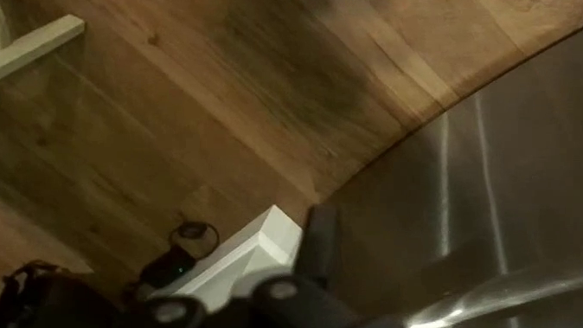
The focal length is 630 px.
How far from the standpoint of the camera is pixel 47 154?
1.602 metres

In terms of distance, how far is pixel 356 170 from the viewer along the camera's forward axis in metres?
1.357

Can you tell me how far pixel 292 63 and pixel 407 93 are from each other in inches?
9.11

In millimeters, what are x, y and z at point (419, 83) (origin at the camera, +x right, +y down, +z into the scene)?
(245, -154, 1190)

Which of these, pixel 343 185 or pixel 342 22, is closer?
pixel 342 22

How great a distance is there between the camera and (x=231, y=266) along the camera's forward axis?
1.450 meters

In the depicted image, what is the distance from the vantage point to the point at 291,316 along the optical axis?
0.109 metres

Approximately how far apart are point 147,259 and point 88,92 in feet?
1.616

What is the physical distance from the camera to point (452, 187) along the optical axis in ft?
3.145

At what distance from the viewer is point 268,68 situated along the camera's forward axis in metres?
1.279

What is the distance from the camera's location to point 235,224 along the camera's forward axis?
5.118ft

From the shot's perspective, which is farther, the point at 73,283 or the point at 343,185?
the point at 73,283

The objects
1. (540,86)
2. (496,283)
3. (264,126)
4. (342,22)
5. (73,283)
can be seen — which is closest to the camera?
(496,283)

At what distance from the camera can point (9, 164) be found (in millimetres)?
1661

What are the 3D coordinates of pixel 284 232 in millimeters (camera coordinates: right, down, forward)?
(-13, 154, 1452)

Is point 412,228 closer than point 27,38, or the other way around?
point 412,228

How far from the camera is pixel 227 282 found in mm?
1412

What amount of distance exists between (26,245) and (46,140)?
407 mm

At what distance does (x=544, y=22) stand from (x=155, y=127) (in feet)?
2.790

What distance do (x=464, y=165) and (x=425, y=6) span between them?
31.0 cm

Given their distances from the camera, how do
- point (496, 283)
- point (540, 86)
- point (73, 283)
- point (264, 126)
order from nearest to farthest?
point (496, 283) → point (540, 86) → point (264, 126) → point (73, 283)

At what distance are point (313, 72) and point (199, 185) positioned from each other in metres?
0.434

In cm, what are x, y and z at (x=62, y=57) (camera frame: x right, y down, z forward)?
(-46.3, -22.0, 141.3)
